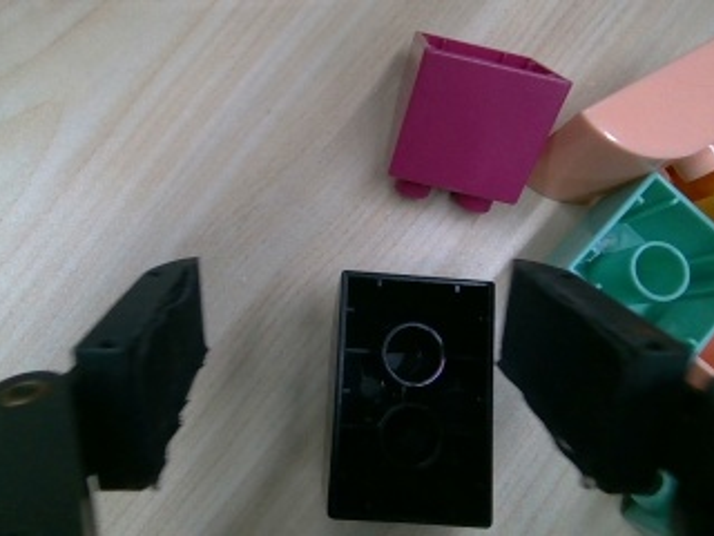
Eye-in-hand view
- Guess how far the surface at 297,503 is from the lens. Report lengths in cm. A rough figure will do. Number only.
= 11
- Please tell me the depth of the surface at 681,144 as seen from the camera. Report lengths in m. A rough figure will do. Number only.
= 0.11
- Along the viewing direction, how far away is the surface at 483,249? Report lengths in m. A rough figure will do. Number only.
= 0.13
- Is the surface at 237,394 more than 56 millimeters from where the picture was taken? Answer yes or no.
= Yes.
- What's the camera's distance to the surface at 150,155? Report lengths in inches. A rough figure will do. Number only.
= 5
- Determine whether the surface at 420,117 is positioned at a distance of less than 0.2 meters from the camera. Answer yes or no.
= Yes.
